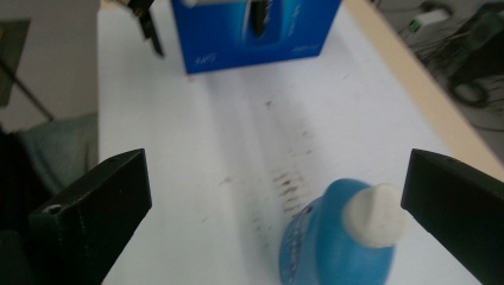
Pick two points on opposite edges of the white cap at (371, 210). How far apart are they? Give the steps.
True span ≈ 3.4 cm
Endpoints: (367, 189), (380, 247)
Span in pixels = √((380 − 367)² + (247 − 189)²) = 59 px
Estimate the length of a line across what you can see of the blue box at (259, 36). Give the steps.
True span ≈ 24.3 cm
Endpoints: (178, 36), (326, 36)
Span in pixels = 326 − 178 = 148 px
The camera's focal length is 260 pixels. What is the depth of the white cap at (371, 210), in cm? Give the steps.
Distance = focal length × true span / span in pixels = 260 × 3.4 / 59 = 15.0 cm
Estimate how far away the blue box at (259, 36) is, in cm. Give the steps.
Distance = focal length × true span / span in pixels = 260 × 24.3 / 148 = 42.7 cm
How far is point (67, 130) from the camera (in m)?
0.457
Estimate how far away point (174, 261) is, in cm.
30.0
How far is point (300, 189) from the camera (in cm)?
35.3
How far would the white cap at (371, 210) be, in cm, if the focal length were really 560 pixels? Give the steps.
Distance = focal length × true span / span in pixels = 560 × 3.4 / 59 = 32.3 cm
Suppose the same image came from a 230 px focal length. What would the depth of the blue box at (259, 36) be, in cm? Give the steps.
Distance = focal length × true span / span in pixels = 230 × 24.3 / 148 = 37.8 cm
